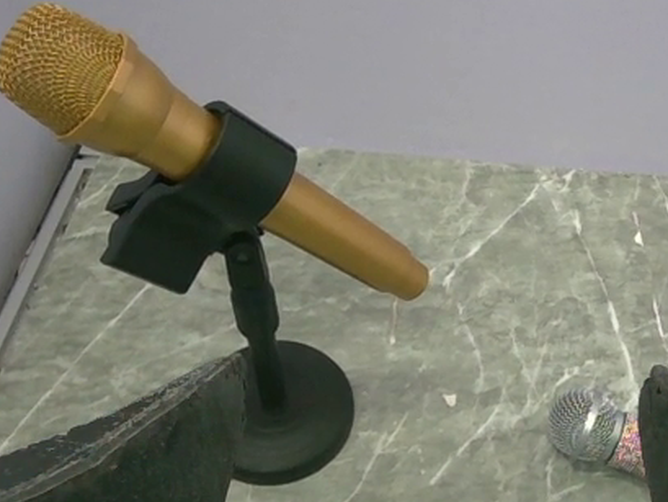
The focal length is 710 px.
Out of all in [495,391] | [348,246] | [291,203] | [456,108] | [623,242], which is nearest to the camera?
[291,203]

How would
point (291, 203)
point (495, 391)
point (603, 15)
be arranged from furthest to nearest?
1. point (603, 15)
2. point (495, 391)
3. point (291, 203)

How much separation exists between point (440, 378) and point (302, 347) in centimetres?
10.6

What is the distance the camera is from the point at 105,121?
0.965ft

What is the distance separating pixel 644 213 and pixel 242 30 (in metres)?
0.40

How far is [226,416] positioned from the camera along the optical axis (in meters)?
0.14

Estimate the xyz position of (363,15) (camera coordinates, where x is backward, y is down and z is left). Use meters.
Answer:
(-0.608, -0.196, -0.027)

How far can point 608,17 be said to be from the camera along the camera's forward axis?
572 mm

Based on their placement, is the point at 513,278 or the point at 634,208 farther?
the point at 634,208

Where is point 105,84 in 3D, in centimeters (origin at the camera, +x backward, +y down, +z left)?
(-28.9, -6.2, 8.3)

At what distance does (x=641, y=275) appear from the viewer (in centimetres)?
59.2

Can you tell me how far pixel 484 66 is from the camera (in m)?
0.62

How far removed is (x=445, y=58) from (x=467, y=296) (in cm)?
21.2

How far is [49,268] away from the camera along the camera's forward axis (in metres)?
0.62

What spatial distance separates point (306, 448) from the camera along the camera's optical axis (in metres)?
0.48

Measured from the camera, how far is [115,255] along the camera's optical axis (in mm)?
351

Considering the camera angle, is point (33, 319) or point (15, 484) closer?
point (15, 484)

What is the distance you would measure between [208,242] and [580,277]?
0.36 m

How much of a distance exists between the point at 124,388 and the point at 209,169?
27.1 cm

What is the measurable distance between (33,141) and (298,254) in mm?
255

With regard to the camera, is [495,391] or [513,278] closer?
[495,391]

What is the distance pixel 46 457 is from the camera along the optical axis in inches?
3.91

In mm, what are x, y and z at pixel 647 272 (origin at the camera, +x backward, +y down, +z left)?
(-594, 18, -280)
